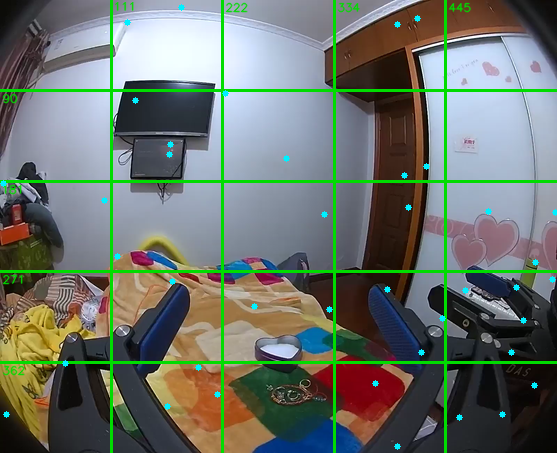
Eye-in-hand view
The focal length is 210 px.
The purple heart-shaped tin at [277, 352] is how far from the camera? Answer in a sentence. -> The camera depth at the purple heart-shaped tin at [277, 352] is 15.5 in.
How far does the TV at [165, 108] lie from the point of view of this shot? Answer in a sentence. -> Measured from the camera, the TV at [165, 108] is 47.1 in away.
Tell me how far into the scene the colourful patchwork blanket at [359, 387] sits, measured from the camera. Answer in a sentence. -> The colourful patchwork blanket at [359, 387] is at a depth of 11.6 in.
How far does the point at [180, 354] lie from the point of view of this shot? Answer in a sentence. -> The distance between the lens and the point at [180, 354] is 13.8 in.
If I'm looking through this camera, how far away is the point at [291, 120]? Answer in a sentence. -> The camera depth at the point at [291, 120] is 67.2 in.
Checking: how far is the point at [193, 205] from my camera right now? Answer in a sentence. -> The picture puts the point at [193, 205] at a depth of 59.0 in.
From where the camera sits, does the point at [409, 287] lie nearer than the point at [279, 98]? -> Yes
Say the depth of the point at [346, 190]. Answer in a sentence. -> The picture puts the point at [346, 190] at a depth of 83.3 in.
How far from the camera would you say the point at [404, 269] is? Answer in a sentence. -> From where the picture was taken, the point at [404, 269] is about 45.5 in away.
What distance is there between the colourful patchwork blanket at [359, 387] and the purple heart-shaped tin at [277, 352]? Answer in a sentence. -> Going straight from the colourful patchwork blanket at [359, 387] to the purple heart-shaped tin at [277, 352] covers 7.3 in.
